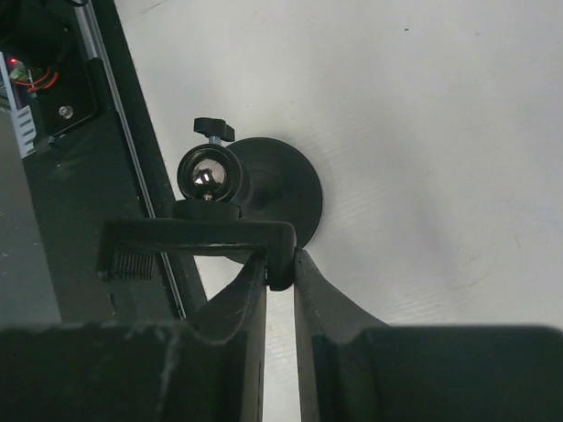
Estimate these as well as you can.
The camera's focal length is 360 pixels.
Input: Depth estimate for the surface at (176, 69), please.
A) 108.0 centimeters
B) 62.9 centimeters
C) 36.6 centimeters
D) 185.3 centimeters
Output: C) 36.6 centimeters
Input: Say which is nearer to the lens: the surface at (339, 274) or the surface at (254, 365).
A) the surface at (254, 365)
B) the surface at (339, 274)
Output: A) the surface at (254, 365)
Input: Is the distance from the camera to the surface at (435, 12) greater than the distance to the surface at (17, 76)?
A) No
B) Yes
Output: A) No
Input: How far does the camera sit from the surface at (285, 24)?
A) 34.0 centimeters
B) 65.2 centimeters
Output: A) 34.0 centimeters
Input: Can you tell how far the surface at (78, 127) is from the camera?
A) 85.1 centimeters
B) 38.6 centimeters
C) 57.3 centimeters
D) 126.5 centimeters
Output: B) 38.6 centimeters
